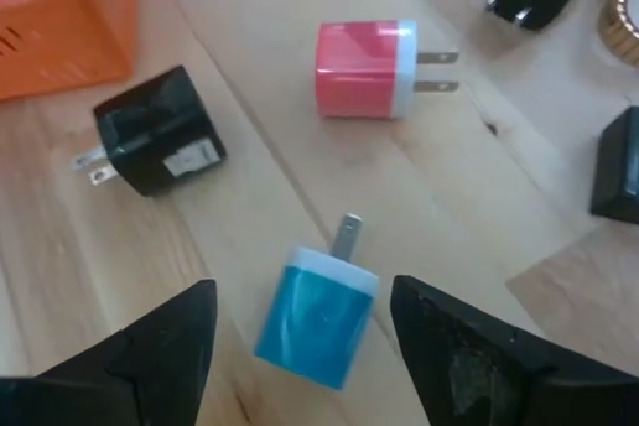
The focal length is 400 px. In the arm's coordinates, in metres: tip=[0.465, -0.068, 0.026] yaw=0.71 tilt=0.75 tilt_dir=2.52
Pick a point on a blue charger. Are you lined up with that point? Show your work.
Blue charger: pixel (316, 313)
Going straight down, the gripper lands at: (311, 299)
Gap right in the picture: about 0.001 m
Gap up in the picture: about -0.005 m
Picture right, in the arm's axes = (cos(yaw), sin(yaw)) = (cos(0.71), sin(0.71)) = (0.758, 0.652)
Picture up, in the arm's axes = (-sin(yaw), cos(yaw)) = (-0.652, 0.758)
Move = gap right * picture right + gap up * picture up = 0.001 * (0.758, 0.652) + (-0.005) * (-0.652, 0.758) = (0.004, -0.003) m
New position = tip + move = (0.465, -0.068) + (0.004, -0.003) = (0.469, -0.071) m
Length of the move = sqrt(0.004^2 + (-0.003)^2) = 0.005 m
Lined up (within 0.02 m)? 0.005 < 0.02, so yes
